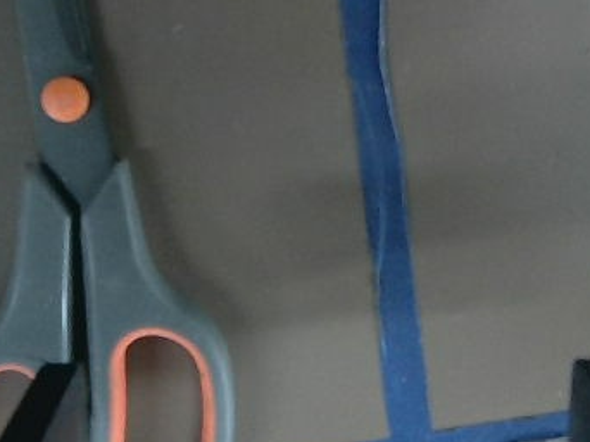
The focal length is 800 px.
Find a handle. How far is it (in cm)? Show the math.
Location: (135, 306)
Edges: (92, 364), (228, 366)
Size in pixels = √((228 - 92)² + (366 - 364)²) = 136 px
Real size ≈ 3.2 cm
Distance = focal length · real size / size in pixels = 800 · 3.2 / 136 = 18.8 cm
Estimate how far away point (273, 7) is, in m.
0.182
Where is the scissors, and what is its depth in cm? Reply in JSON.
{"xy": [88, 294], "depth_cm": 18.6}
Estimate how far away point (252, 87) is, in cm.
18.5
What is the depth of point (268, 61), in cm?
18.4
